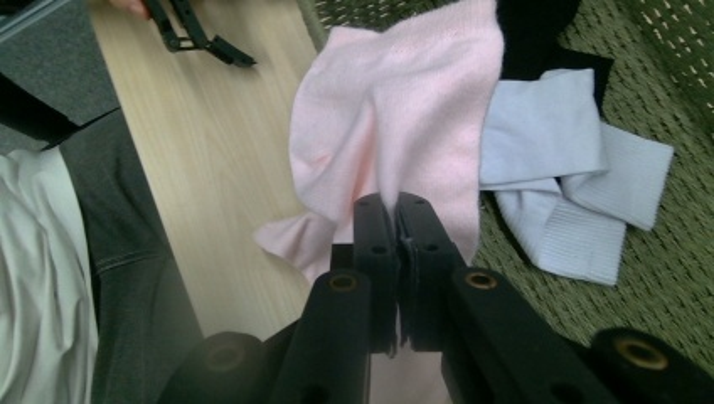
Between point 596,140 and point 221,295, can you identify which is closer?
point 596,140

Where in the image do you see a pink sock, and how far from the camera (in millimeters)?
(404, 127), 116 millimeters

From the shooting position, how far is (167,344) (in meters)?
0.406

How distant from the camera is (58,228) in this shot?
1.293 feet

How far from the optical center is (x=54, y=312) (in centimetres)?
36.5

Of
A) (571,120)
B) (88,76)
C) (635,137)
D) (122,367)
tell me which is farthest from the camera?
(88,76)

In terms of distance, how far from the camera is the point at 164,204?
0.341 metres

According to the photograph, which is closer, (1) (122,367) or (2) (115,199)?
(1) (122,367)

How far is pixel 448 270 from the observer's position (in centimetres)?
7.9

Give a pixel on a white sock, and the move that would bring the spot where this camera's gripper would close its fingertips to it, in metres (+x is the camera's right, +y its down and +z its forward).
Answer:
[564,169], offset (0.140, -0.030, 0.147)

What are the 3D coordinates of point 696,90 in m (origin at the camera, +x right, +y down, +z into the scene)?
(0.262, -0.086, 0.281)

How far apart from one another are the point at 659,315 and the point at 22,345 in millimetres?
548

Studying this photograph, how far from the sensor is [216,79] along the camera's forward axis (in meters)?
0.350

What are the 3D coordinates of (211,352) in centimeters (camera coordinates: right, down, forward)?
(-2.2, 2.3, 5.6)

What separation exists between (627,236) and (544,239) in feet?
0.221

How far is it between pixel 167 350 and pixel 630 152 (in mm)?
485

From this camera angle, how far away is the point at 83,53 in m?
1.187

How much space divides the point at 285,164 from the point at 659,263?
31.0cm

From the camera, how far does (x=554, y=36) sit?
0.289 metres
